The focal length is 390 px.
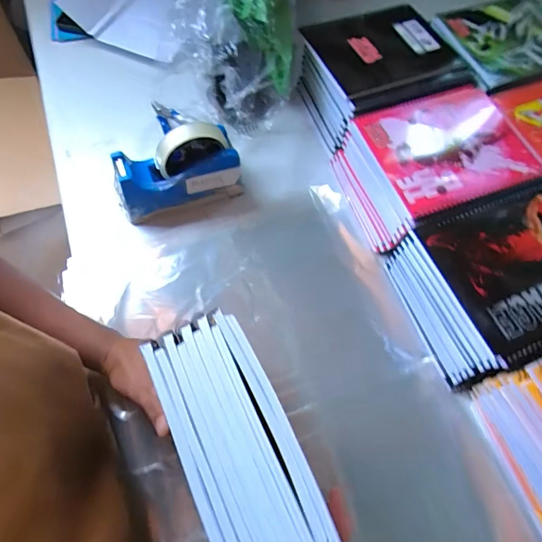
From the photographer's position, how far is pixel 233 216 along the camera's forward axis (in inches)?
20.70

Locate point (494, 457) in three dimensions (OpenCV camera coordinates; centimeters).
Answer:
(23.9, 19.6, 44.6)

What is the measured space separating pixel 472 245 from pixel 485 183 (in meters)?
0.086

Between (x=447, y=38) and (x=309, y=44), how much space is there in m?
0.216

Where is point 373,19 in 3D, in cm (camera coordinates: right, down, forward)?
(15.0, -37.5, 54.3)

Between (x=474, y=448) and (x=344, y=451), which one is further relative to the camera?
(x=344, y=451)

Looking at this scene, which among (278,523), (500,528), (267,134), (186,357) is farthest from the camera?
(267,134)

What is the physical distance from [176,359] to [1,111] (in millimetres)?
718

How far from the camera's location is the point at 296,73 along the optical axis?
1.978 ft

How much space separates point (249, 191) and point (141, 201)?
0.149 meters

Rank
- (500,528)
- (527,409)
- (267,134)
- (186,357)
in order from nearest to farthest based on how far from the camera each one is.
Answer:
1. (186,357)
2. (527,409)
3. (500,528)
4. (267,134)

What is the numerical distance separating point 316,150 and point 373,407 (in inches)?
14.13

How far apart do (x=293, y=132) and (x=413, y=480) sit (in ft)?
1.594

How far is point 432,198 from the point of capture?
17.19 inches

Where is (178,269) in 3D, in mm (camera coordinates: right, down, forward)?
(-120, -5, 493)

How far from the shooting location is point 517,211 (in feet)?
1.459

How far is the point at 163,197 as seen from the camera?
0.483 m

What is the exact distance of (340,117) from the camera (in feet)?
1.736

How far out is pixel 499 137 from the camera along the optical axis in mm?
478

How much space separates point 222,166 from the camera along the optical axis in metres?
0.474

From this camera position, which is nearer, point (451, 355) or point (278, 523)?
point (278, 523)

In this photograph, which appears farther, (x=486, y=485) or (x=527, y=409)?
(x=486, y=485)

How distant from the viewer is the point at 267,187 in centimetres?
54.4
